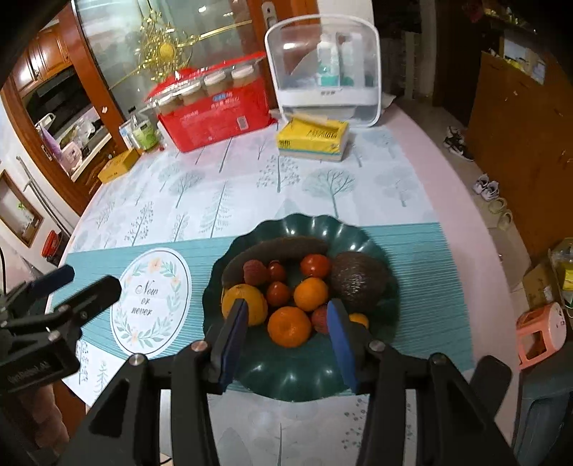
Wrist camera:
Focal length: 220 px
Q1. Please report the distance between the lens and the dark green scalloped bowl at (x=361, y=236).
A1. It's about 27.3 centimetres away.

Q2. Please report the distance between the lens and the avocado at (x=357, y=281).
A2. It's about 21.4 centimetres away.

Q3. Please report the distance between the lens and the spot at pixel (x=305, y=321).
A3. It's about 21.6 centimetres away.

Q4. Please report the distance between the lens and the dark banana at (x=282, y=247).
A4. It's about 27.6 centimetres away.

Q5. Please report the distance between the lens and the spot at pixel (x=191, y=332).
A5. It's about 26.6 centimetres away.

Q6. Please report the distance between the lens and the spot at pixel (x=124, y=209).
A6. It's about 46.6 centimetres away.

